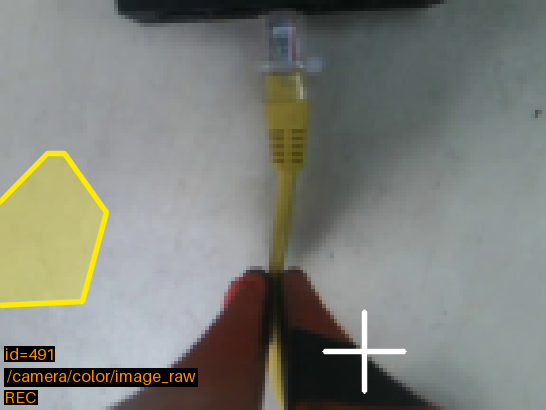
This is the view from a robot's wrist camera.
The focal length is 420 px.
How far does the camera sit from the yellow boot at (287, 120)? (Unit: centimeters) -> 10.2cm
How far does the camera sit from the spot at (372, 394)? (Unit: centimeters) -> 6.3cm
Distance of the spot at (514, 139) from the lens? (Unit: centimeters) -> 13.3cm
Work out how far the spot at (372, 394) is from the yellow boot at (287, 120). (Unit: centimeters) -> 6.2cm
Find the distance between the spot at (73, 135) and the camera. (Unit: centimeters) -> 12.6cm
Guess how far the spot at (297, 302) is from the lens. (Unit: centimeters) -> 9.4cm
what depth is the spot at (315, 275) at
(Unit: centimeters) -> 14.2cm
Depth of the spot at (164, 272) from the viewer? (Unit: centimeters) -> 13.9cm
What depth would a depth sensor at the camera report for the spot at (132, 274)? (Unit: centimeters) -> 13.9cm
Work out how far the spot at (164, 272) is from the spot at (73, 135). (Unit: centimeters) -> 5.1cm
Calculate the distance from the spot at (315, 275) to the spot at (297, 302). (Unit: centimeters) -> 4.9cm
